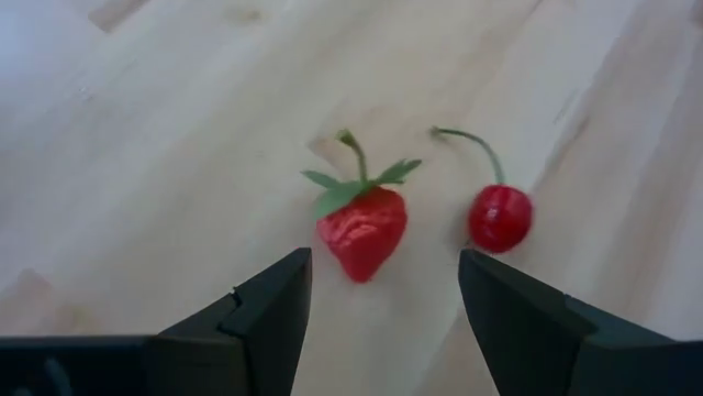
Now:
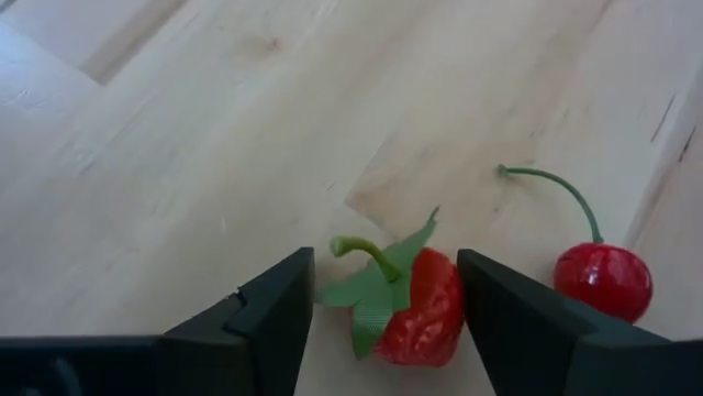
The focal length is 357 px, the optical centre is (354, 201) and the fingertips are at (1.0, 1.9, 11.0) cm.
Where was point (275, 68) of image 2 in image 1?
[257, 37]
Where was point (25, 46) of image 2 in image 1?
out of view
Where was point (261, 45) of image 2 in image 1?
[247, 18]
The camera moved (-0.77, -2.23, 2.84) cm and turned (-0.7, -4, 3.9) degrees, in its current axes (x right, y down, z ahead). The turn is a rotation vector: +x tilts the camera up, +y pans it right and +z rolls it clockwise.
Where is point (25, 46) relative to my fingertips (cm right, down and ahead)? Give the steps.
In image 1: out of view, so can't triangulate
Estimated depth ≈ 13.6 cm
Right of the camera ≈ -12.7 cm
Down from the camera ≈ -6.0 cm
Offset = (right, down, depth) − fingertips = (-12.7, -6.0, 13.6) − (1.0, 1.9, 11.0) = (-13.7, -7.9, 2.6) cm
Between the fingers? no
